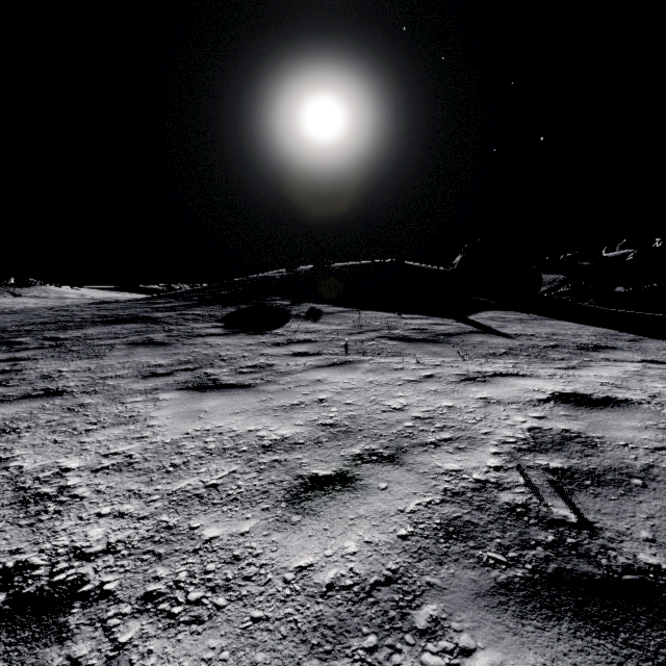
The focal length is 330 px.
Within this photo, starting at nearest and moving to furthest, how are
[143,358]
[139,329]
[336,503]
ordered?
1. [336,503]
2. [143,358]
3. [139,329]

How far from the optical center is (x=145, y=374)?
5152mm

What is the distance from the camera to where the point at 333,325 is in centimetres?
877

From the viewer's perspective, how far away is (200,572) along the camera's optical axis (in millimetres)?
1354

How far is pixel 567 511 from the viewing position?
5.10 ft

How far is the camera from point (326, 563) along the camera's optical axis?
52.8 inches

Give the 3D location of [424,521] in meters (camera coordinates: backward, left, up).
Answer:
(-1.53, -0.42, -0.87)

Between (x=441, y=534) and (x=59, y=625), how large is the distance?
1.48 m

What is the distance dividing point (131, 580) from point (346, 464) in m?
1.17

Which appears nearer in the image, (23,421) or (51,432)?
(51,432)

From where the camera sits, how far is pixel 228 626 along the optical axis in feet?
3.67

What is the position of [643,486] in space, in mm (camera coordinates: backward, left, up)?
(-1700, -1586, -784)

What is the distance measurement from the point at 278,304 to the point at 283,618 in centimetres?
1175

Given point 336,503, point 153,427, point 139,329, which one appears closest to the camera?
point 336,503

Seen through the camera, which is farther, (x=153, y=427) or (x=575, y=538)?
(x=153, y=427)

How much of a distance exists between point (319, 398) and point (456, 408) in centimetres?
133

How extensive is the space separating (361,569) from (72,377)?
567 cm

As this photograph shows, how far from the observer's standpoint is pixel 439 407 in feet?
9.35

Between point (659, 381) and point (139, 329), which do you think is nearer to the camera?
point (659, 381)

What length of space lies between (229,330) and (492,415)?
711cm

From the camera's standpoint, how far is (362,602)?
1177 mm

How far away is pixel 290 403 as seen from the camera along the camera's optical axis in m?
3.35

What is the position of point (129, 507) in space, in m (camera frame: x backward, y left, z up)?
(-1.85, 1.13, -0.97)
